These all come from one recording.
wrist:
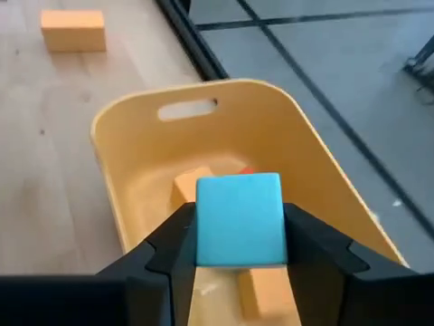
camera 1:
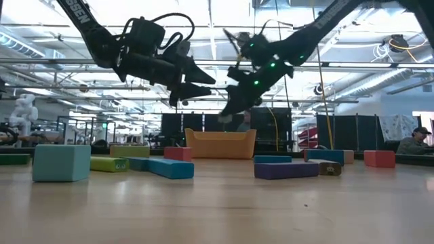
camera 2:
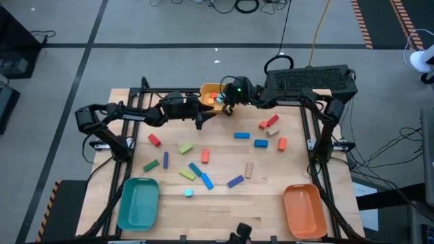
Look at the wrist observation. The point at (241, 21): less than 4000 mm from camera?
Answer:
Yes
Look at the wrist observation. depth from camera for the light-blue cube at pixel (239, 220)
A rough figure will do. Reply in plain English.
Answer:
Measured from the camera, the light-blue cube at pixel (239, 220) is 96 mm away.
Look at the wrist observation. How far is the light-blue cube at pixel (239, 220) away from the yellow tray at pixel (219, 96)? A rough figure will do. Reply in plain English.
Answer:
Between the light-blue cube at pixel (239, 220) and the yellow tray at pixel (219, 96), the distance is 142 mm.
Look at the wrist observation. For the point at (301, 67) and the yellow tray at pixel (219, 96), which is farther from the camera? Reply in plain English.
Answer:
Between the point at (301, 67) and the yellow tray at pixel (219, 96), the object deeper in the scene is the point at (301, 67).
